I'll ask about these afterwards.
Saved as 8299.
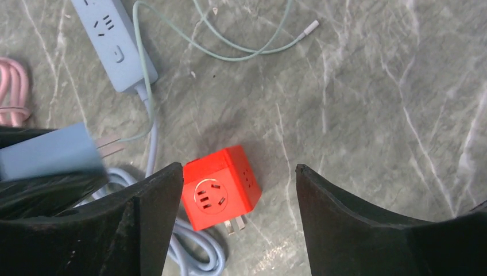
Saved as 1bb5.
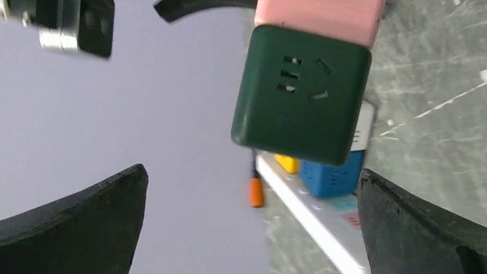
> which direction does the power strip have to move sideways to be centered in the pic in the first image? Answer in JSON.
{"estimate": "right"}
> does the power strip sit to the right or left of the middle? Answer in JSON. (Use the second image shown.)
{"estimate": "right"}
